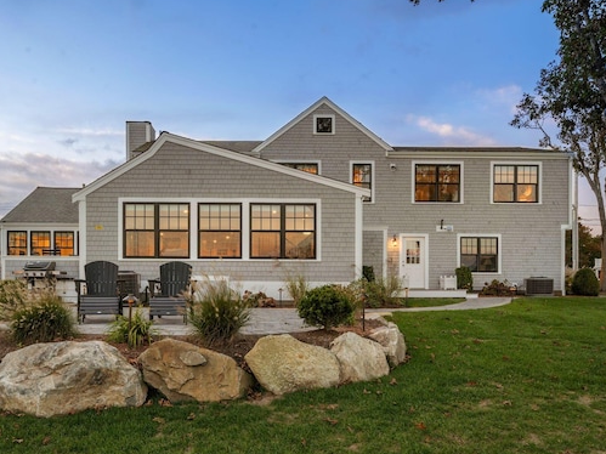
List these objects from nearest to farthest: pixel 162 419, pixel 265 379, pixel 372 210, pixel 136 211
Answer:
pixel 162 419 → pixel 265 379 → pixel 136 211 → pixel 372 210

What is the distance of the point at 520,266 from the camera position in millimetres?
16936

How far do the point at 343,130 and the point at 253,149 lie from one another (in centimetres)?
354

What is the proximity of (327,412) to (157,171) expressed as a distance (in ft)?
30.6

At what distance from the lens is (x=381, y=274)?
1574 cm

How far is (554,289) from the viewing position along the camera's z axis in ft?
55.8

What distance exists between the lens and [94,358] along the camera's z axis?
14.9 feet

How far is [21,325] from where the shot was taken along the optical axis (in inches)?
216

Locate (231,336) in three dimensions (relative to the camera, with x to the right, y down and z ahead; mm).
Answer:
(-964, 1470, 5737)

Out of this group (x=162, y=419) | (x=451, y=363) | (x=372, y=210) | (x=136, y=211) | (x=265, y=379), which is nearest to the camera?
(x=162, y=419)

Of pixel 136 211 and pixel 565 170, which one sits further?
pixel 565 170

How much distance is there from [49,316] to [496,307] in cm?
1040

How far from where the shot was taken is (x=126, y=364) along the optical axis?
15.6ft

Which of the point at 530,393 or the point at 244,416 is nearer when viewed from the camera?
the point at 244,416

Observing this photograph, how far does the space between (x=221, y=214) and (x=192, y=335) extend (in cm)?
647

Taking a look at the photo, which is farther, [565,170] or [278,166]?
[565,170]

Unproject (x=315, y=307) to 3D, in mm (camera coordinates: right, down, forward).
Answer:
(169, 1188, 6416)

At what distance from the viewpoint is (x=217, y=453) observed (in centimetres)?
354

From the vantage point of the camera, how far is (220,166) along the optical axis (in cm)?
1220

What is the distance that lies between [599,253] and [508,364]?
53581 millimetres

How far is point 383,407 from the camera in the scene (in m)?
4.61

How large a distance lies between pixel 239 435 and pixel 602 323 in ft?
27.7

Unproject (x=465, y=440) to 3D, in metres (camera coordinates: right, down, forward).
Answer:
(1.43, 1.89, 3.94)
